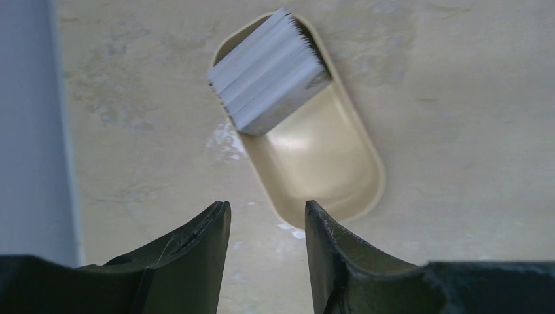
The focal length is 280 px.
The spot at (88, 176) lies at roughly 347 mm from the camera.
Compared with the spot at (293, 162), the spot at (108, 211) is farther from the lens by 60 mm.
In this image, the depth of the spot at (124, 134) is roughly 328 mm.
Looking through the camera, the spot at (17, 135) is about 333 mm away.
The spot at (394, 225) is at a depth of 273 mm.
